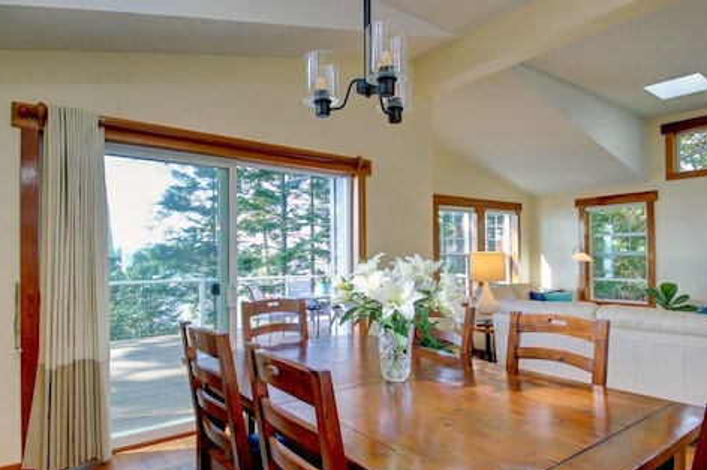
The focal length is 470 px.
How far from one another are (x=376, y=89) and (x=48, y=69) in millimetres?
2113

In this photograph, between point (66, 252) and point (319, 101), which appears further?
point (66, 252)

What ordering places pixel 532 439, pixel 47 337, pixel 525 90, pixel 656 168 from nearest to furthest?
pixel 532 439, pixel 47 337, pixel 525 90, pixel 656 168

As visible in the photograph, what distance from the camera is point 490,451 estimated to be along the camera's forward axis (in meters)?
1.18

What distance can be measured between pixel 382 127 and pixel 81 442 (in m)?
3.35

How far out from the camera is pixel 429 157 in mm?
4670

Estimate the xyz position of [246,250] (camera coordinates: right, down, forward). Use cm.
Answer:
(-94, 14, 408)

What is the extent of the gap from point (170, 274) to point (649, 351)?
3.37m

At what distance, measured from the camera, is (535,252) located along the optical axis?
8.51 meters

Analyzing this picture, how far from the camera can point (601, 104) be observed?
640 cm

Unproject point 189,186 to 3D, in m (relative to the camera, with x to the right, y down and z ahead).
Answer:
(-1.23, -0.36, 3.49)

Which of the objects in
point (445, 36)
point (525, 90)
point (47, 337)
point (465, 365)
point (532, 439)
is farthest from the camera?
point (525, 90)

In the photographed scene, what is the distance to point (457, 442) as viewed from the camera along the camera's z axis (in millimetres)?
1237

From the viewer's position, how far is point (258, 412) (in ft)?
4.31

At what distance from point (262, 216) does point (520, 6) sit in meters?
2.65

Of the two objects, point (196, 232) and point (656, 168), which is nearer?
point (196, 232)

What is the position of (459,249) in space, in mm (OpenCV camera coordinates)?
(1746, 243, 7787)

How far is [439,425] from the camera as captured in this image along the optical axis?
4.45 ft

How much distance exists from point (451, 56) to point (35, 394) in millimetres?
3952

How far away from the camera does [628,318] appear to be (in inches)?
131

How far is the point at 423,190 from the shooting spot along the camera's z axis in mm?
4613

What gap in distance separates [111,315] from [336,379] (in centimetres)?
207

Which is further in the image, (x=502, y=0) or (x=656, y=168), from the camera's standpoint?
(x=656, y=168)
